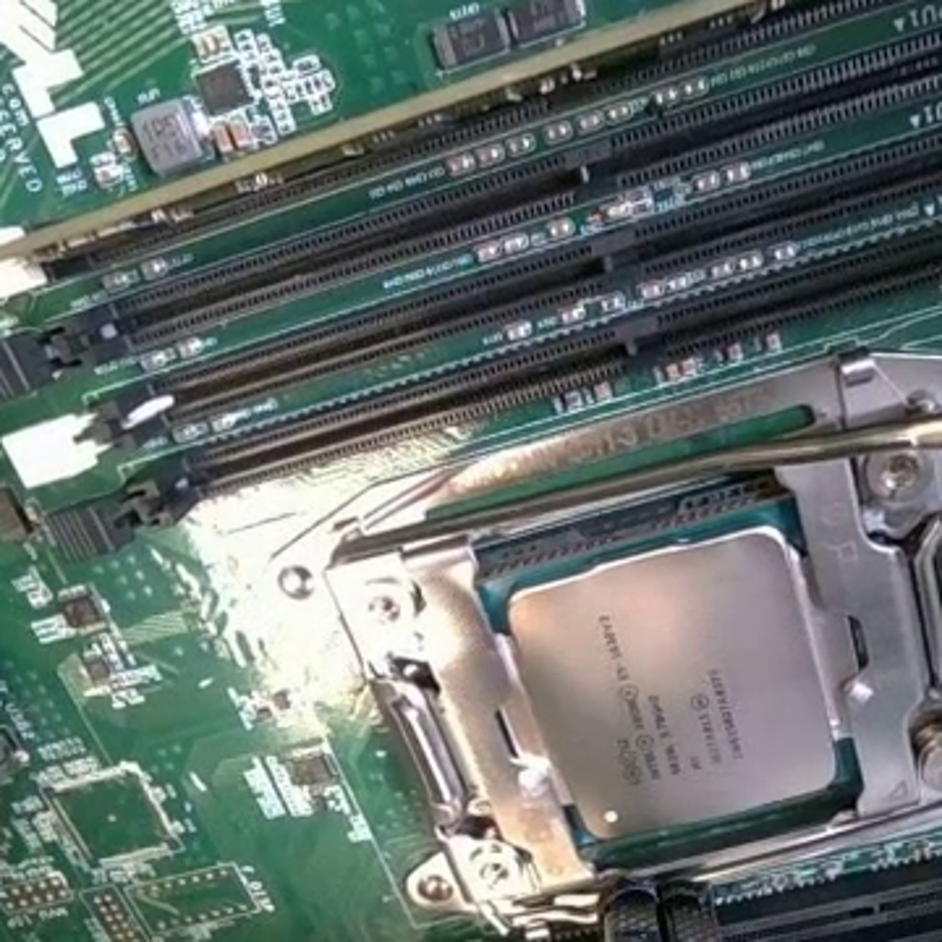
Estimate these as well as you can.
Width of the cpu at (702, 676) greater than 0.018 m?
Yes
